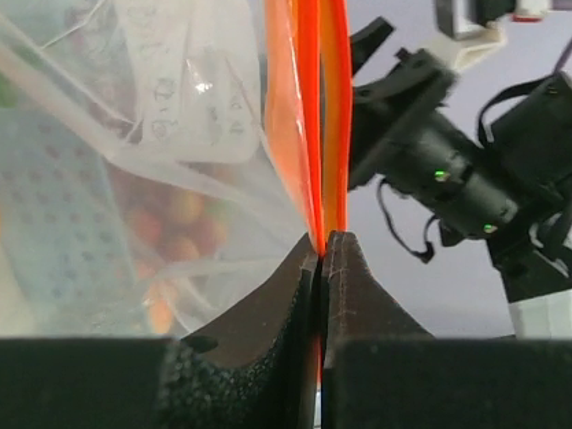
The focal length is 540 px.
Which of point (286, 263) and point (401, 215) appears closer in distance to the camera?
point (286, 263)

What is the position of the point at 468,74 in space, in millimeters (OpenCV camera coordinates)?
(248, -190, 697)

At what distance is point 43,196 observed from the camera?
0.22 metres

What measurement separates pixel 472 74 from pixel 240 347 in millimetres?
705

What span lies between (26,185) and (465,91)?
0.62 meters

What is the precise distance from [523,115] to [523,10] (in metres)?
0.07

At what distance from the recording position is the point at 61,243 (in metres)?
0.22

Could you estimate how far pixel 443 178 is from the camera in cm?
33.2

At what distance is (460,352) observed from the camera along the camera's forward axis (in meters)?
0.03

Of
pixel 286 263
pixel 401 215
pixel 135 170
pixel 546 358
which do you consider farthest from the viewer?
pixel 401 215

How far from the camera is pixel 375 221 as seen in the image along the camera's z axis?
0.83 meters

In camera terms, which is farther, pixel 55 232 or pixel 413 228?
pixel 413 228

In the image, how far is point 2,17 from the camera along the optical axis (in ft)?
0.72

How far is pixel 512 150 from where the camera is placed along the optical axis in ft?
1.08

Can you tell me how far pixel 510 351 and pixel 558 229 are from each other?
370mm

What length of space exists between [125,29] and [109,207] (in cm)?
7.7

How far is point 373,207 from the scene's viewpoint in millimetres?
822

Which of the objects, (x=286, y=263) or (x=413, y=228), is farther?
(x=413, y=228)

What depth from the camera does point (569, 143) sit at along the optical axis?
1.017 feet

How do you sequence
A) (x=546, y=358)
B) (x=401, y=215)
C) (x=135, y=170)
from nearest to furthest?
1. (x=546, y=358)
2. (x=135, y=170)
3. (x=401, y=215)

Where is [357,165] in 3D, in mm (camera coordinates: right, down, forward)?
(40, -28, 299)

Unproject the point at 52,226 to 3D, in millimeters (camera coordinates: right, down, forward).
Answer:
(-90, 4, 223)
